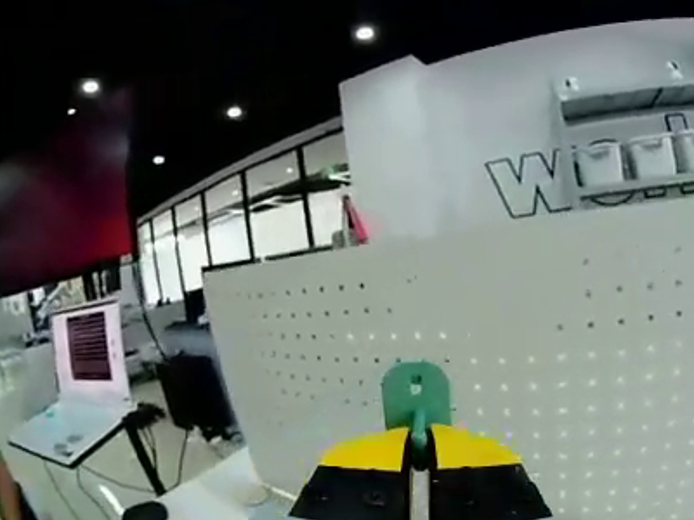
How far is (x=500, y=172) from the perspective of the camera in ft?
8.088

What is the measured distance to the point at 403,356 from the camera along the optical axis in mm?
342

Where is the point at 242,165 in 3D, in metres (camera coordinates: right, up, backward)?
(-1.463, 1.259, -4.760)

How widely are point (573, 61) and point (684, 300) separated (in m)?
2.742

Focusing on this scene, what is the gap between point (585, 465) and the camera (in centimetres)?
24.6

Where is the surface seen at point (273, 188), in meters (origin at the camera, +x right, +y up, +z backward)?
(-0.941, 0.885, -4.486)

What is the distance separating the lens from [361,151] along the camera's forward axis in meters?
2.844

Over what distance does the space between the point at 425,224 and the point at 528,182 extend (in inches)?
32.04

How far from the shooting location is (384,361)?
355 millimetres

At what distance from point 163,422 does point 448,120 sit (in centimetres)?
342.2

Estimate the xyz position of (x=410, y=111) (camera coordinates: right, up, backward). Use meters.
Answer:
(0.445, 1.122, -2.586)

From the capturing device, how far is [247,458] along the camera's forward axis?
25.23 inches

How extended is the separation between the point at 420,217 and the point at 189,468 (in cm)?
235.8

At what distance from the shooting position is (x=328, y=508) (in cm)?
6.4

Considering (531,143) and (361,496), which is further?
(531,143)

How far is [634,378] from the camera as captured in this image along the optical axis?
0.717ft

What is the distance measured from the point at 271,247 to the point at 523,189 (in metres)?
3.121

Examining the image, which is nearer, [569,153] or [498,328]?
[498,328]

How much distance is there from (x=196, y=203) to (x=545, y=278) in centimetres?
581.4

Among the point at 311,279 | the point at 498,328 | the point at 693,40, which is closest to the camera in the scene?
the point at 498,328

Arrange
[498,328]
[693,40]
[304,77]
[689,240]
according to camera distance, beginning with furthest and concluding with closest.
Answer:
1. [304,77]
2. [693,40]
3. [498,328]
4. [689,240]

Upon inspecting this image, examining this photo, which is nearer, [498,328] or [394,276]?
[498,328]

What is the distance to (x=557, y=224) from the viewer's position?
24.6 cm
